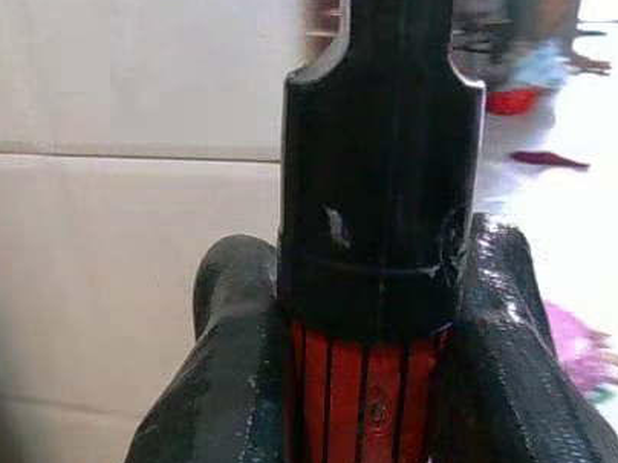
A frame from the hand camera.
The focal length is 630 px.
> Range to pixel (380, 80)? Measure in millimeters.
63
> Which lies at a shorter distance from the camera: pixel (55, 269) or the black end cap @ (380, 188)?
black end cap @ (380, 188)
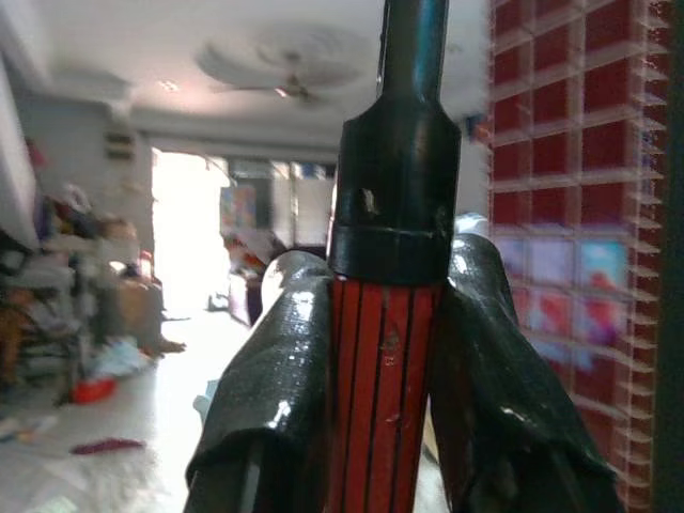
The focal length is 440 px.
> Range to the red handle @ (384, 364)? Measure in millimeters.
78
> Which lies at a shorter distance from the camera: pixel (519, 72) or pixel (651, 386)?
pixel (651, 386)
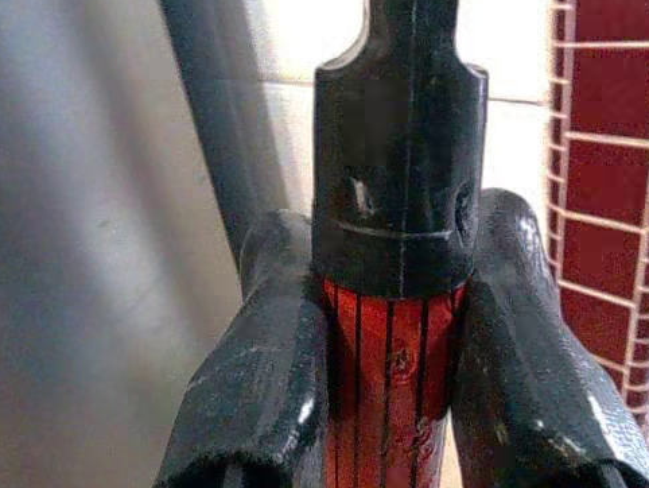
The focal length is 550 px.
> Range to the ribbed red handle @ (385, 407)? Measure in millimeters.
81
> Which lies at a shorter distance from the camera: pixel (490, 209) or pixel (259, 34)?
pixel (490, 209)
